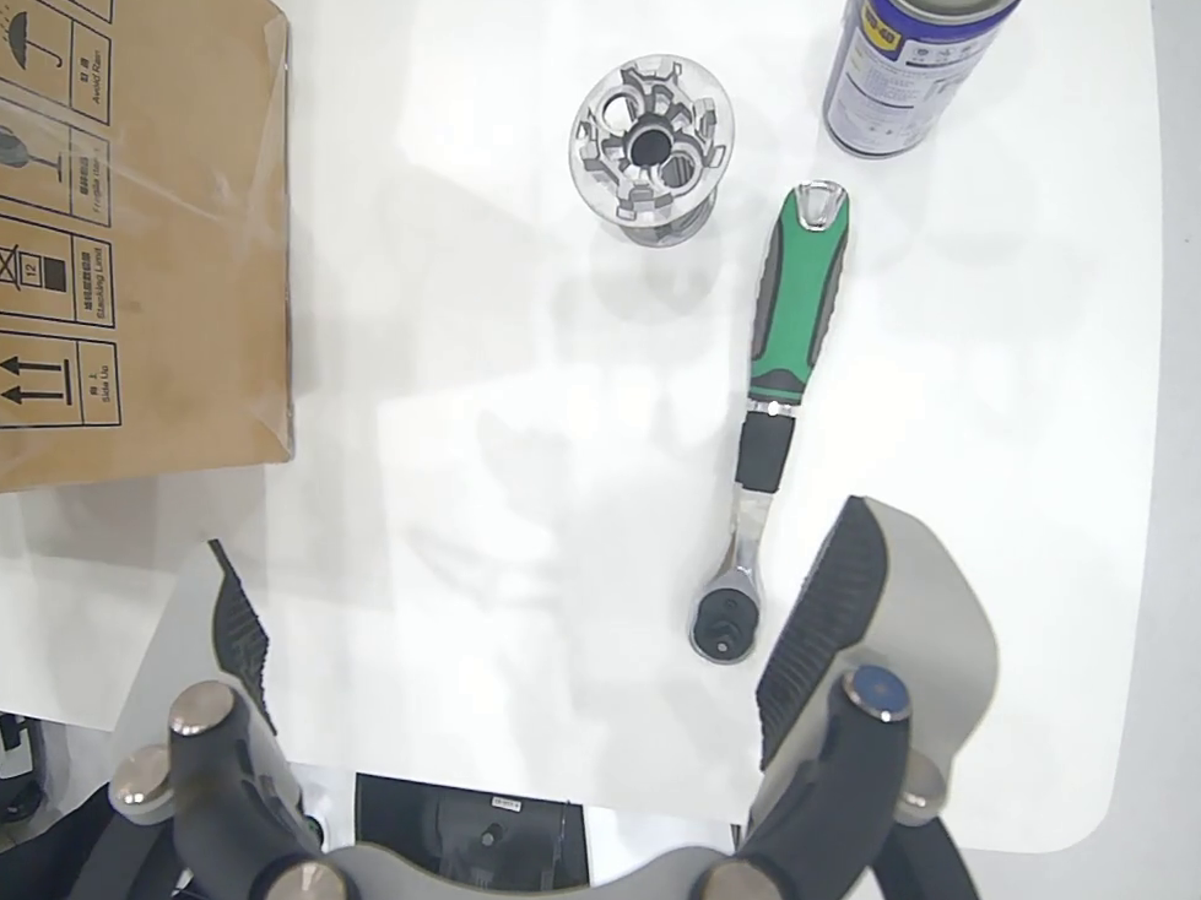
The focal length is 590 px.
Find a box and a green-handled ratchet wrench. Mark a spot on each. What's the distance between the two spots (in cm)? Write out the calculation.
Box: pixel (39, 210), depth ≈ 19.2 cm
Green-handled ratchet wrench: pixel (798, 287), depth ≈ 23.0 cm
Difference across the image ≈ 27.6 cm
Depth difference = 23.0 - 19.2 = 3.8 cm
Distance = sqrt(difference across the image^2 + depth difference^2) = sqrt(27.6^2 + 3.8^2) = 27.9 cm
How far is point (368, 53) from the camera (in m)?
0.29
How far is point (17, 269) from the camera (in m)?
0.19
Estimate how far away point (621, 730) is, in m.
0.31
